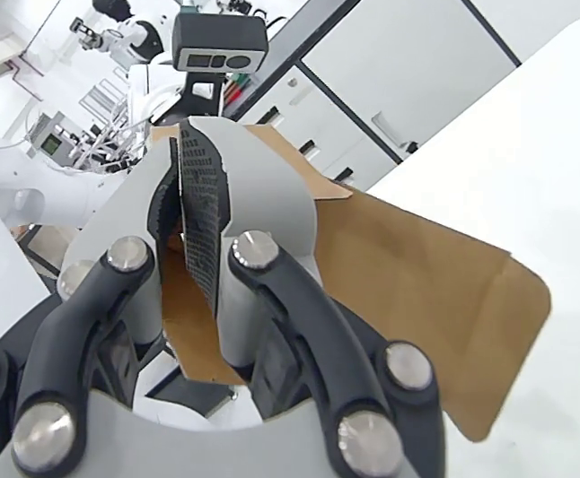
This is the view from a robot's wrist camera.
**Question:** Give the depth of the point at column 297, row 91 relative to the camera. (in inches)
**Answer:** 42.3 inches

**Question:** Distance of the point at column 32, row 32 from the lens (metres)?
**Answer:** 5.749 metres

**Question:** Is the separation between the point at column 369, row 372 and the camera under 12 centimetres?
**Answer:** yes

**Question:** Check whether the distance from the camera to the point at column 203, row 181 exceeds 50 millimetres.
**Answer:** yes

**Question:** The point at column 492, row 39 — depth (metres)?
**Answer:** 1.048 metres

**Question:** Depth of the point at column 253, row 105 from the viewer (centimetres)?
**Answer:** 109.2 centimetres

